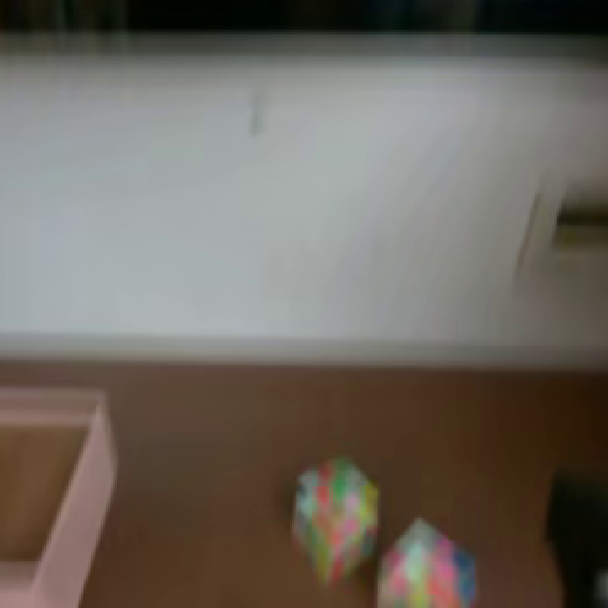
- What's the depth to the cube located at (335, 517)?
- 480 millimetres or so.
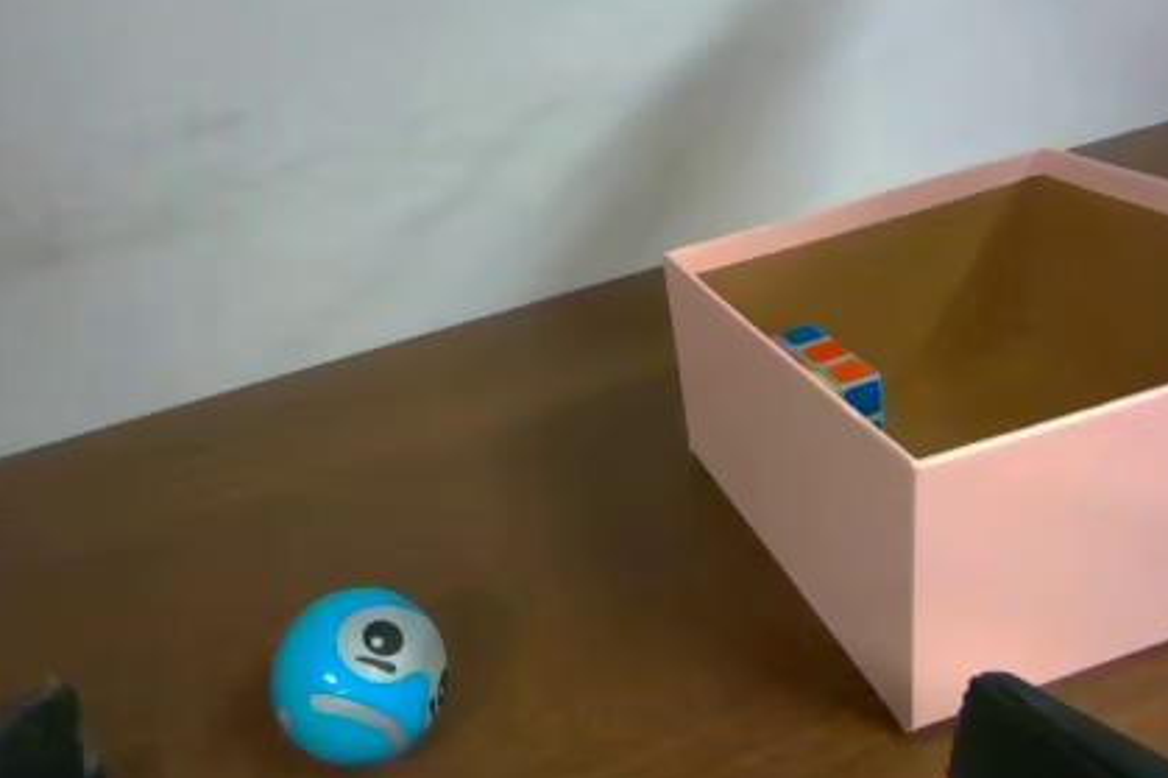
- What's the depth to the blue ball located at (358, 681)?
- 285 millimetres or so.
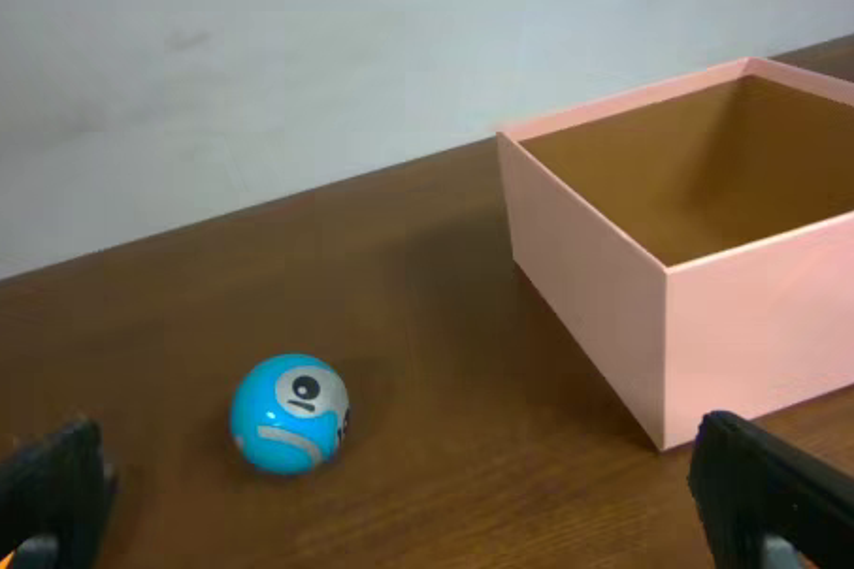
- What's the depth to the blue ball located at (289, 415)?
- 285 millimetres or so.
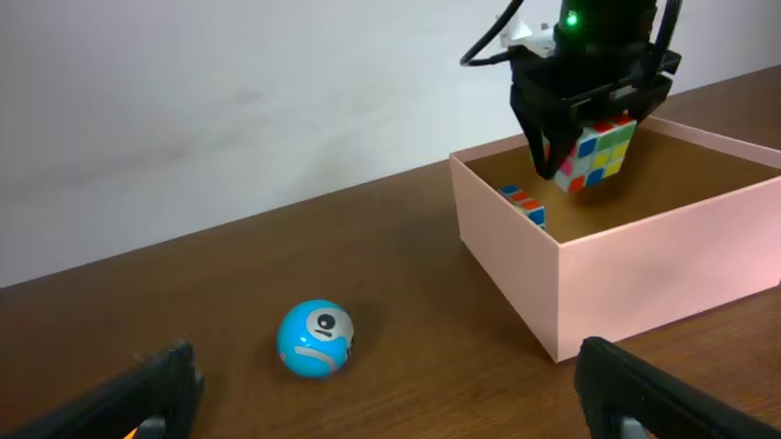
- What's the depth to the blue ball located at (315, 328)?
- 288 millimetres or so.
